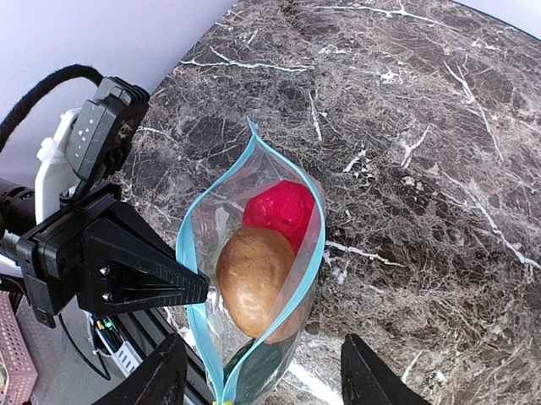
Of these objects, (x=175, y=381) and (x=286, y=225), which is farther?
(x=286, y=225)

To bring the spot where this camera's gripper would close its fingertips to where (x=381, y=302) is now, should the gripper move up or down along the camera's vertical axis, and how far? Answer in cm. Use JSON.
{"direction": "down", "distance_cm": 5.4}

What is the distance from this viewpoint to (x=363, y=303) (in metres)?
0.286

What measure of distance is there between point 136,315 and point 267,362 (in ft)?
0.993

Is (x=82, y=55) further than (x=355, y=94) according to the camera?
Yes

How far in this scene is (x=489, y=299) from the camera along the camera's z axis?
0.769ft

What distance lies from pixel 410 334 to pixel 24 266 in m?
0.334

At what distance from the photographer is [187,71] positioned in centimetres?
50.9

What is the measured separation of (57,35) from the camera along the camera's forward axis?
356 millimetres

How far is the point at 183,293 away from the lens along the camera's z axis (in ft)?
0.538

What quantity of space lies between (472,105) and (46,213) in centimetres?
45.7

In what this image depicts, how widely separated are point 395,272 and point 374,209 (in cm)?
7.5

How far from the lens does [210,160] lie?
417 millimetres

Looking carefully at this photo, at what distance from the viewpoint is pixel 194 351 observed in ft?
1.100

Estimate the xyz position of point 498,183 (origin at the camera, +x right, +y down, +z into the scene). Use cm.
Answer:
(27.8, -2.3, 26.4)

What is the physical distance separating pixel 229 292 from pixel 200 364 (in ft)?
0.701

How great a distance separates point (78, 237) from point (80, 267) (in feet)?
0.073

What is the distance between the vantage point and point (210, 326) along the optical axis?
0.569 feet

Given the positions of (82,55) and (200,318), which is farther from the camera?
(82,55)

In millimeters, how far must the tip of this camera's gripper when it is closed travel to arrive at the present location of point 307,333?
230

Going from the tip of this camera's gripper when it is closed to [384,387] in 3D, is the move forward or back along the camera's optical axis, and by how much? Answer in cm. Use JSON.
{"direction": "back", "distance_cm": 3.5}

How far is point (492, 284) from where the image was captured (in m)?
0.237

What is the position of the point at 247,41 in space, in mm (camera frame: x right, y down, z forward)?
(-29, -298, 478)

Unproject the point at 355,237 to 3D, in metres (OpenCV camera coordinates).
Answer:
(0.103, 0.039, 0.312)

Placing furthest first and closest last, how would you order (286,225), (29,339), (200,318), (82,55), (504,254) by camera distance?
(29,339) > (82,55) > (504,254) > (286,225) > (200,318)

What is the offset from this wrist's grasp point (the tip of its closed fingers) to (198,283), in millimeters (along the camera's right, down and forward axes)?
(-39, -4, 70)

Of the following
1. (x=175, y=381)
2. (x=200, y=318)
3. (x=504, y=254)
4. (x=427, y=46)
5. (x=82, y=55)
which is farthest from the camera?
(x=82, y=55)
